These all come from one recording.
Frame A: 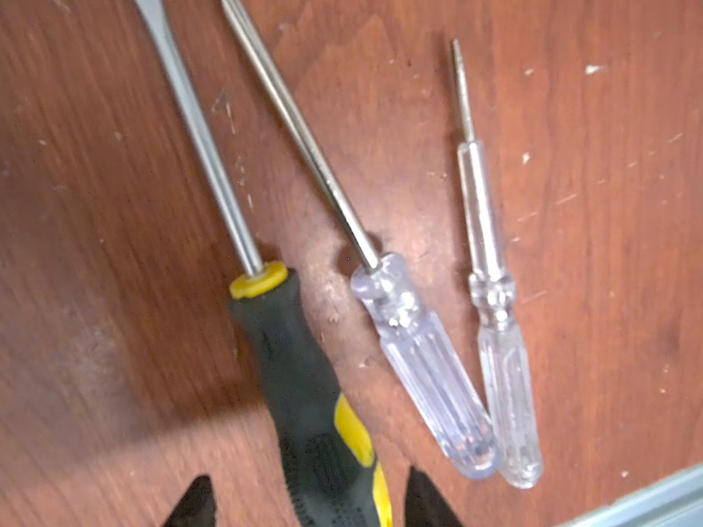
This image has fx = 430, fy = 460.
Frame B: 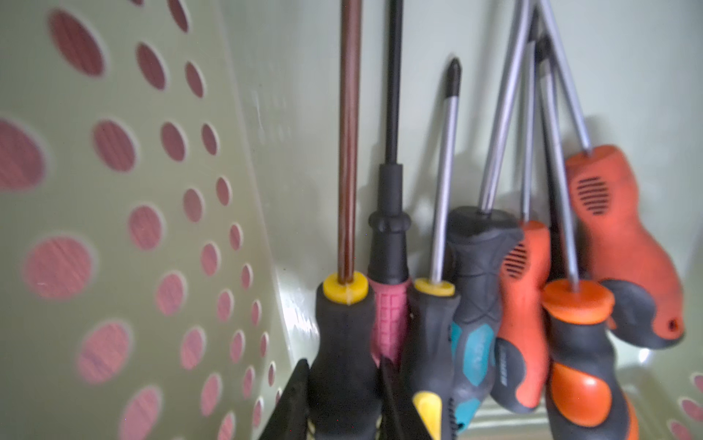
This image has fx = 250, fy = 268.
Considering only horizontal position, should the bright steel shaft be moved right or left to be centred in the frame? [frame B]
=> left
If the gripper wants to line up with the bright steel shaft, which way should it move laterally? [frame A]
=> left
